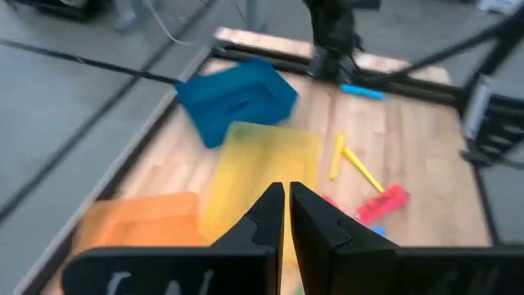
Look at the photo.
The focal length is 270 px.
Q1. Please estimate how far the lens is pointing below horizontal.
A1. 52 degrees

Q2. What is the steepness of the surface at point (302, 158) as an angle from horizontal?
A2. 1 degree

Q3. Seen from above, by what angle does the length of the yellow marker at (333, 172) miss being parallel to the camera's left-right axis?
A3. 71 degrees

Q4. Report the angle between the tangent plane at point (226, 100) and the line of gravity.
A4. 90 degrees

